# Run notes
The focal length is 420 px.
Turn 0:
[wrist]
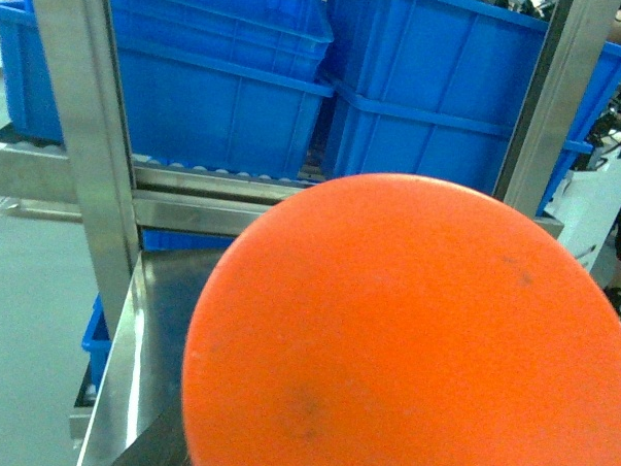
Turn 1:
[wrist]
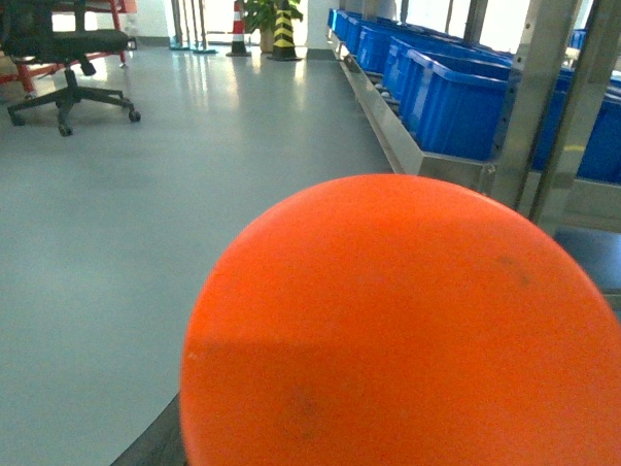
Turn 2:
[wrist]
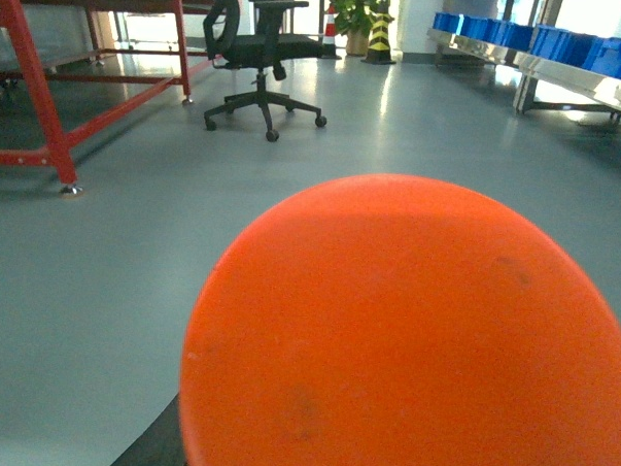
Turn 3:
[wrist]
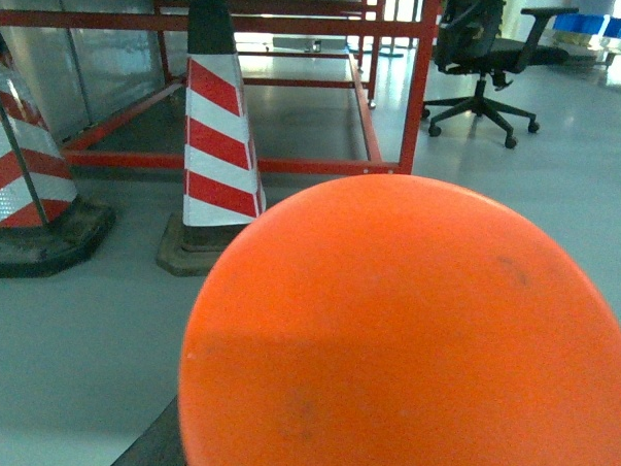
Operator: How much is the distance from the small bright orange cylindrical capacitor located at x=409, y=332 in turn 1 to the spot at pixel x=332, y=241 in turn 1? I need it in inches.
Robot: 0.8 inches
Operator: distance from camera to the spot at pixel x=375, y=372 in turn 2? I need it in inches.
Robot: 2.5 inches
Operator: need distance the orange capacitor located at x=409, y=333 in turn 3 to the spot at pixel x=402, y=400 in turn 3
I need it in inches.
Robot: 0.4 inches
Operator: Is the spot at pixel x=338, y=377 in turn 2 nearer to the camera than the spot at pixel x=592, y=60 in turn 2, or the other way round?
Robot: The spot at pixel x=338, y=377 in turn 2
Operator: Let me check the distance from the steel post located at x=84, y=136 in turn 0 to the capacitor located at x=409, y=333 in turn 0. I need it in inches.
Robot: 20.9 inches
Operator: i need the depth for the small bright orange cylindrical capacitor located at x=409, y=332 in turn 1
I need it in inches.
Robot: 2.6 inches
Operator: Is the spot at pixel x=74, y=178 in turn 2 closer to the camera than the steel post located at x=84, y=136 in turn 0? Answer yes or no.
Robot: No
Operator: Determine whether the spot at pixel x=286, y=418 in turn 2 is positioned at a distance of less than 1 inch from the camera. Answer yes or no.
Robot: No
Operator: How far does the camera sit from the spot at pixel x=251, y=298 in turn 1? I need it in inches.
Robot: 2.9 inches
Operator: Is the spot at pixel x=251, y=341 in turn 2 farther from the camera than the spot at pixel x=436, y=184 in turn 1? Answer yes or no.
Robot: No
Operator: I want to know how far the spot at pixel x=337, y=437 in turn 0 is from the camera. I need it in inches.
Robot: 2.4 inches
